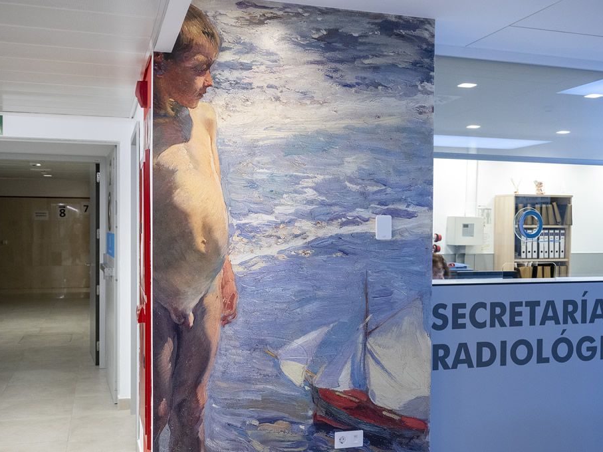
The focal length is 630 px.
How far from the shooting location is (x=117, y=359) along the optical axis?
18.4 feet

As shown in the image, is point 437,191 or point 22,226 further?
point 22,226

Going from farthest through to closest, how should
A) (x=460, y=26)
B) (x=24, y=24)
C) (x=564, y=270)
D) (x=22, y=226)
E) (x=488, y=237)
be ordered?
1. (x=22, y=226)
2. (x=488, y=237)
3. (x=564, y=270)
4. (x=460, y=26)
5. (x=24, y=24)

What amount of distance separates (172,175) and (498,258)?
9.47ft

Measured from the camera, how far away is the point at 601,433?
162 inches

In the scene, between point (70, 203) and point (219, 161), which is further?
point (70, 203)

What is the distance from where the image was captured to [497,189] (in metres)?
6.88

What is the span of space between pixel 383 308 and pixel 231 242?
3.04 ft

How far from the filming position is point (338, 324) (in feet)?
11.1

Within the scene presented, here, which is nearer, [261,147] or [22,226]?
[261,147]

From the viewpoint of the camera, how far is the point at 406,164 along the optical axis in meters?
3.48

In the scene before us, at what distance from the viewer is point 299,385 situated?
130 inches

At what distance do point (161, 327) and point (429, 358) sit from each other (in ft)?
4.96

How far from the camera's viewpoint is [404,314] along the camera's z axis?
3.51m

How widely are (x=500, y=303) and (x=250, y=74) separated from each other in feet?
6.85

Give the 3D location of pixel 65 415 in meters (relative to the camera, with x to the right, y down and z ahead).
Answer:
(-1.98, 1.60, 5.39)

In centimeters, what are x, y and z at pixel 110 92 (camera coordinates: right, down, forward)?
(-131, -91, 437)

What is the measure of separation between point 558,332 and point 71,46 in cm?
335

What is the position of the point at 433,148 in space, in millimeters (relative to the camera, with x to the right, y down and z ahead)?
(818, -479, 3845)

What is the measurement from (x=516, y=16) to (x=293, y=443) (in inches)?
103

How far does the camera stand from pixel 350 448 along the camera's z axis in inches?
134

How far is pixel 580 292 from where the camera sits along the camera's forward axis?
160 inches

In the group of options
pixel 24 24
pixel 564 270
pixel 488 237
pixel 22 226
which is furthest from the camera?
pixel 22 226
